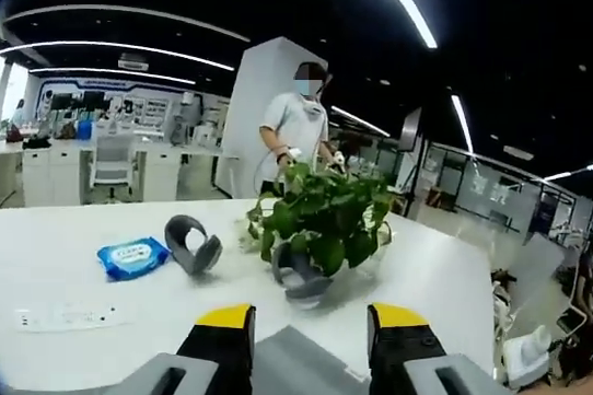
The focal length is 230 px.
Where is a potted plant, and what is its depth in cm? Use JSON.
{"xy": [326, 221], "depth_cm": 52.5}
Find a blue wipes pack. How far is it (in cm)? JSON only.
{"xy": [127, 262], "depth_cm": 36.8}
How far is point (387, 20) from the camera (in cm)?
219.8
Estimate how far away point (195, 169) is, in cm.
361.2
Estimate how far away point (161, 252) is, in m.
0.454
